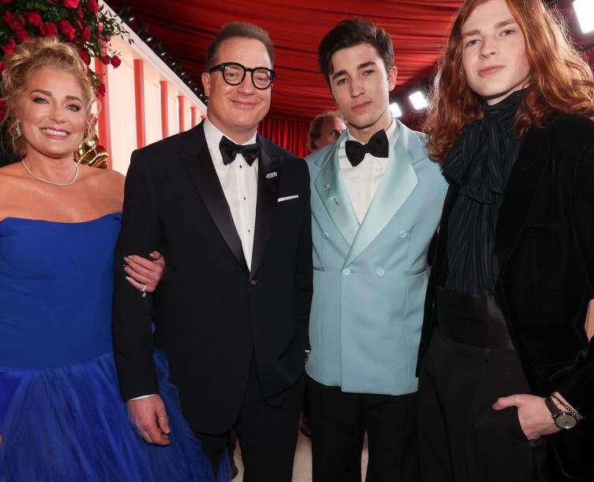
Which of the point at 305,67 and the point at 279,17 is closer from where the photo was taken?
the point at 279,17

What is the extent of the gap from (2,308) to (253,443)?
0.90 metres

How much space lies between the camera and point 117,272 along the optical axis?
151 centimetres

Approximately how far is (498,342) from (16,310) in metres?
1.39

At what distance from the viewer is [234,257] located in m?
1.57

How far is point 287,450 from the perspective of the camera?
1749 mm

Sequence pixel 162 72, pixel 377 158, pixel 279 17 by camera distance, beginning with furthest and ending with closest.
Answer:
pixel 162 72, pixel 279 17, pixel 377 158

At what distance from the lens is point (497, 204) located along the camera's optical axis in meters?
1.45

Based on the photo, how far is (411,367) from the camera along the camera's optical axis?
179cm

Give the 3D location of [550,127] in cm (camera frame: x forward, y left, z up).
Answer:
(136, -65, 29)

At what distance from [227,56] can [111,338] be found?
3.28 ft

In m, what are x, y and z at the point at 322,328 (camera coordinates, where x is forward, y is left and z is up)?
(1.87, -0.09, -0.32)

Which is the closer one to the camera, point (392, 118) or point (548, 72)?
point (548, 72)

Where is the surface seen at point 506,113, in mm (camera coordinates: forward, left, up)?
(1483, -590, 359)

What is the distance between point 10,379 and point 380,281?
120 cm

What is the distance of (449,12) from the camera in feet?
16.9

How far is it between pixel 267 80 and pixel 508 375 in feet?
3.85

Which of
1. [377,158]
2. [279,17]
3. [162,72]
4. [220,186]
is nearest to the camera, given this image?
[220,186]

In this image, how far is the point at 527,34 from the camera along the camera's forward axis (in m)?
1.44

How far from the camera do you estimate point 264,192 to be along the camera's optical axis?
5.52 ft

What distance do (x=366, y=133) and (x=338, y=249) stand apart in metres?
0.47

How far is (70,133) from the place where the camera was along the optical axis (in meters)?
1.56

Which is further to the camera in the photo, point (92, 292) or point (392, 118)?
point (392, 118)
